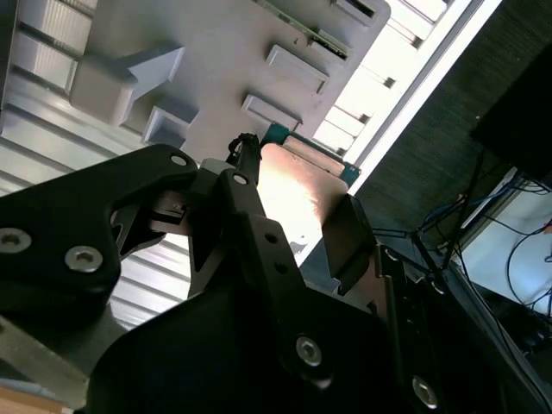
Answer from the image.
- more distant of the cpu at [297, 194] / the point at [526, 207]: The point at [526, 207].
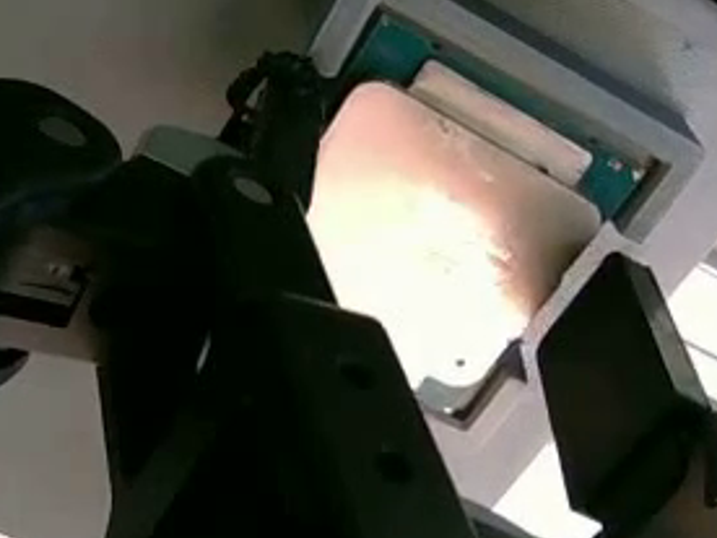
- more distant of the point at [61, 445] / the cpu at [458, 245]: The point at [61, 445].
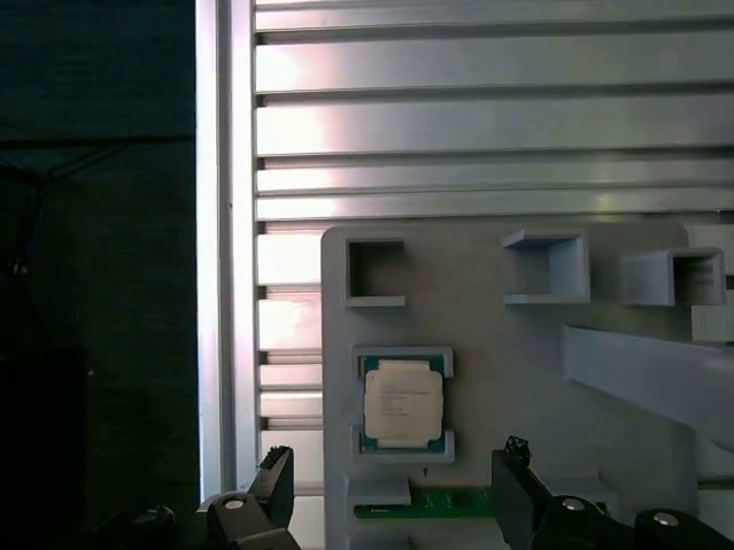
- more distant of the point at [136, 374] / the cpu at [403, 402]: The point at [136, 374].
